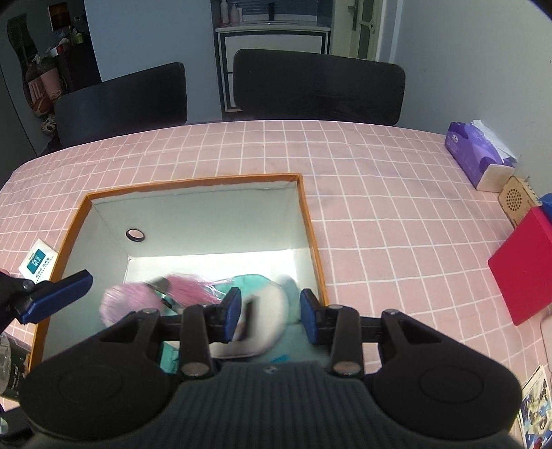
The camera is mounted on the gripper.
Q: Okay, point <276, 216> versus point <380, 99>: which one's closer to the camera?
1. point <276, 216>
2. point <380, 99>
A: 1
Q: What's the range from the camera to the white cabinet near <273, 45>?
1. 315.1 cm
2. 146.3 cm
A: 2
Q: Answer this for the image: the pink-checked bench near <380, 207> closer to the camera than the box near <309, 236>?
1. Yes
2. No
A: 2
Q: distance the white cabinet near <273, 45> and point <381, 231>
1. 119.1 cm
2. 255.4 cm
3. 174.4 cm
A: 3
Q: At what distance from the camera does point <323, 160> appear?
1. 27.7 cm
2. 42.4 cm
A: 2
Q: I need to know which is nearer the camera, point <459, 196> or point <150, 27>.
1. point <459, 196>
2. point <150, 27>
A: 1
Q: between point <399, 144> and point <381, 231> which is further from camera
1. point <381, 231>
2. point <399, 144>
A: 2
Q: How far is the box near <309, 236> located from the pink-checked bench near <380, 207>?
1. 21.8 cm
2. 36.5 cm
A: 1
